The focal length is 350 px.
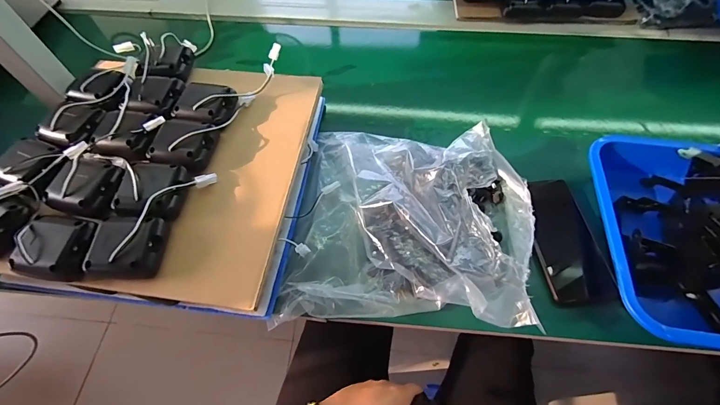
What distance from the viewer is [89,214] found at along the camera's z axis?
391mm

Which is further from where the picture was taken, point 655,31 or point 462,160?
point 655,31

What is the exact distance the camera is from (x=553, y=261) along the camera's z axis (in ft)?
1.59

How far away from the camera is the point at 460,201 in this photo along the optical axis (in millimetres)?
380

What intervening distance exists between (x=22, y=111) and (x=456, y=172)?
767 mm

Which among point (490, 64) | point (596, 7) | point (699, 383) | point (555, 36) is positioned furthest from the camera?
point (699, 383)

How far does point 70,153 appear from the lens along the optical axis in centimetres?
42.0

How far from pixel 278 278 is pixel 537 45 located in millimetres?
699

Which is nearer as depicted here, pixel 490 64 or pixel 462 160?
pixel 462 160

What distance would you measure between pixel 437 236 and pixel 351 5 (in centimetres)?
61.9

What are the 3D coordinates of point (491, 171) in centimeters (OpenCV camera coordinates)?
(15.6, -3.7, 41.9)

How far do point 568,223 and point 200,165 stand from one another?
1.569 ft

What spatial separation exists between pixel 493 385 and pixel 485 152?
385mm

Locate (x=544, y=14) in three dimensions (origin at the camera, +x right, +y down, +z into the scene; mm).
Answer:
(339, -346, 650)

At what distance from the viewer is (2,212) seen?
0.39 m

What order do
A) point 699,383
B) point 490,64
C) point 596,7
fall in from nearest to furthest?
point 596,7
point 490,64
point 699,383

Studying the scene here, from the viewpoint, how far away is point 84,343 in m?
1.22

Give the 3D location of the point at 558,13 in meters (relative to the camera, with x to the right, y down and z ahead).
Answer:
(0.362, -0.345, 0.645)

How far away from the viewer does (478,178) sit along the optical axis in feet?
1.34

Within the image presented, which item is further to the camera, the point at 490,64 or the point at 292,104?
the point at 490,64

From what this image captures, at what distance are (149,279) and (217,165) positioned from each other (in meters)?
0.15

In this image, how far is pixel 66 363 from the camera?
1.17m

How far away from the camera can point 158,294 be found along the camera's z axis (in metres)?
0.37
